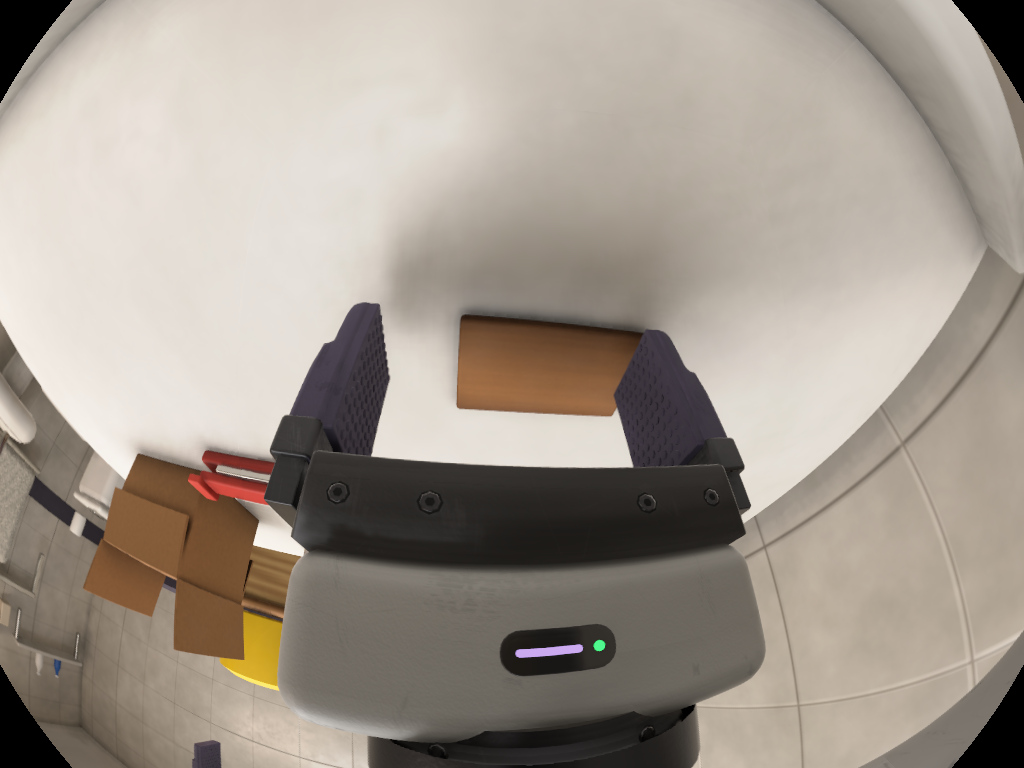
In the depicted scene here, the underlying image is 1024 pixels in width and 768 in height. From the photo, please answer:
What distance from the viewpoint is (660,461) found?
106 millimetres

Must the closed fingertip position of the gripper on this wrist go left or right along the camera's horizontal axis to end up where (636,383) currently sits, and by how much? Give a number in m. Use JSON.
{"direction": "right", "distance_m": 0.048}

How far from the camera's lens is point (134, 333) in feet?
0.437

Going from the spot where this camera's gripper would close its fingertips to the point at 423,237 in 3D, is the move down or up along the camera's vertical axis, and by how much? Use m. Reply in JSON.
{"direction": "up", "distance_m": 0.044}

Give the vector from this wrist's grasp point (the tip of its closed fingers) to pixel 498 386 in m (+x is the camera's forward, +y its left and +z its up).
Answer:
(0.045, 0.007, -0.013)

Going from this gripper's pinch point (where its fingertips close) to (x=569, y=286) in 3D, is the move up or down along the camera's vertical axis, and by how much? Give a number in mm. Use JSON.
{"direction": "up", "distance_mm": 29}

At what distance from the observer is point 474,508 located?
61 mm

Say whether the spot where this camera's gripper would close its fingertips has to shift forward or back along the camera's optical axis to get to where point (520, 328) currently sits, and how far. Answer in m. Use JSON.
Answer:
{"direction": "forward", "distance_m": 0.019}

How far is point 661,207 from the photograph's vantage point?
0.115 metres

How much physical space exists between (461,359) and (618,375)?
3.10 inches

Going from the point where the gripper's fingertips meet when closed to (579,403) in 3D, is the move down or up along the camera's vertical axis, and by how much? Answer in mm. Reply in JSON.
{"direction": "down", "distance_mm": 22}

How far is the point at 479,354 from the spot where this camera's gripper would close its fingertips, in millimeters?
32

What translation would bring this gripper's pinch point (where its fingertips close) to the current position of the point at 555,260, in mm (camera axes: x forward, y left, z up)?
(2, -17, 37)

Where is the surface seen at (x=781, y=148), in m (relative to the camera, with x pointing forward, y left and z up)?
(0.089, -0.108, 0.095)

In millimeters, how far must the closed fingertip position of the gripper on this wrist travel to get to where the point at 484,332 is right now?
25

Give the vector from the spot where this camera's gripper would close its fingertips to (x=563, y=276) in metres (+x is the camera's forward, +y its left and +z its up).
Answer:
(0.007, -0.021, 0.032)

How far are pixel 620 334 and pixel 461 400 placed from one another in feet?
0.284

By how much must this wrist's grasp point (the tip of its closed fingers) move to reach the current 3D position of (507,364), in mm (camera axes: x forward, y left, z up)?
(34, 2, -2)

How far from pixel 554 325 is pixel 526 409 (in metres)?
0.056

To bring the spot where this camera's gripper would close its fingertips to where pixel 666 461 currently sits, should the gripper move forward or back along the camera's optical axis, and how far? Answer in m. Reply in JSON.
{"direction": "back", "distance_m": 0.028}
